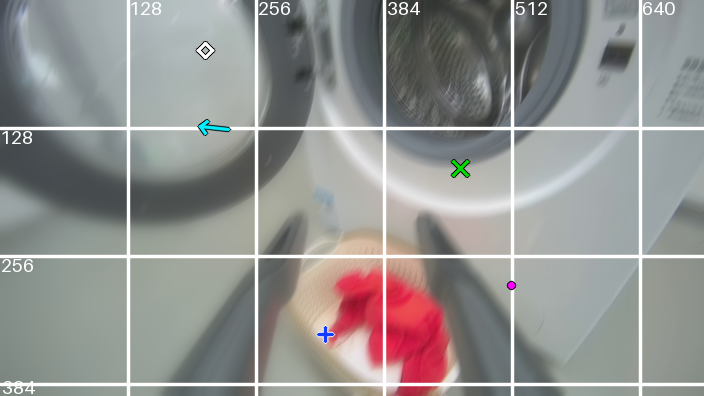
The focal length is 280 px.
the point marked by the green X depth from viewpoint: 41.9 cm
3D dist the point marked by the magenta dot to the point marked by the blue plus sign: 32.9 cm
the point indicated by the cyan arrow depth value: 39.6 cm
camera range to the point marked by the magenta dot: 42.7 cm
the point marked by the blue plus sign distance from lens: 50.8 cm
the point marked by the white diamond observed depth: 36.5 cm
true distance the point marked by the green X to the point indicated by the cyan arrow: 37.8 cm
